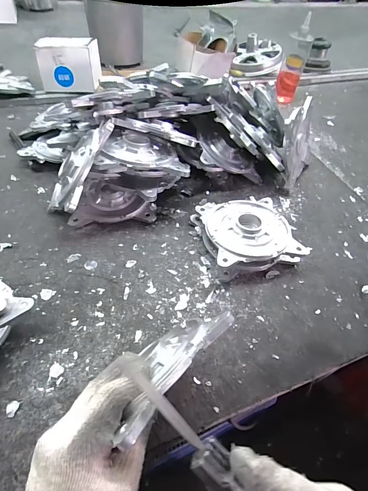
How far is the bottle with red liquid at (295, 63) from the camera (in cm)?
84.8
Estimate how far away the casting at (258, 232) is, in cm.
52.2
